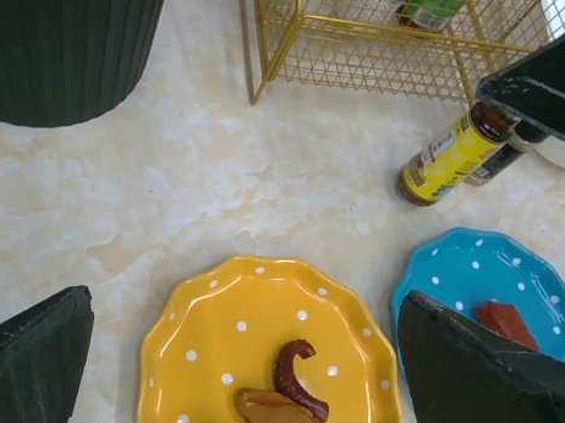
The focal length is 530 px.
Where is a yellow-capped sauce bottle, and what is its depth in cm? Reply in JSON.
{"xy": [473, 137], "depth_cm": 40.0}
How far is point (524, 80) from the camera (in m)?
0.338
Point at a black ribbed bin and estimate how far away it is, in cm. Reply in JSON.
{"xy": [31, 14], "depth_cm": 30.7}
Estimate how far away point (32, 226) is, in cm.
39.4
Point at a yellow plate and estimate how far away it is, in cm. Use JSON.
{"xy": [264, 301], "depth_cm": 41.0}
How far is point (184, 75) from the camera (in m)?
0.484
